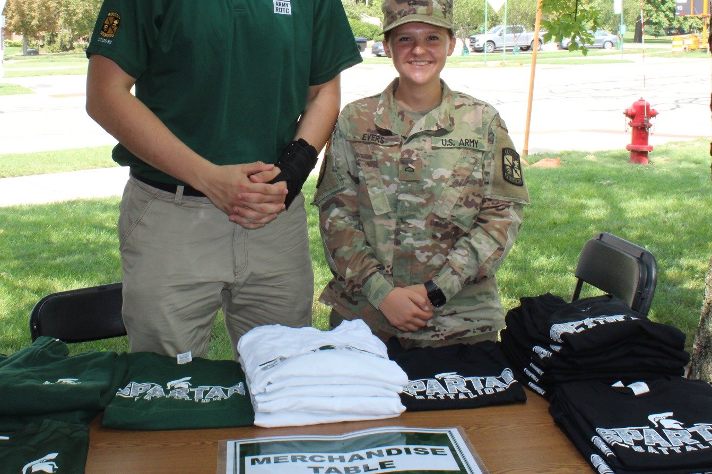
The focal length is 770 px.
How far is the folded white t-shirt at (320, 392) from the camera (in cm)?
172.1
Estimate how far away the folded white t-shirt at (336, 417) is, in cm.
171.2
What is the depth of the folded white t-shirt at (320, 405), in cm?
171.2
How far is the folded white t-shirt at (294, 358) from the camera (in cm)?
178.8
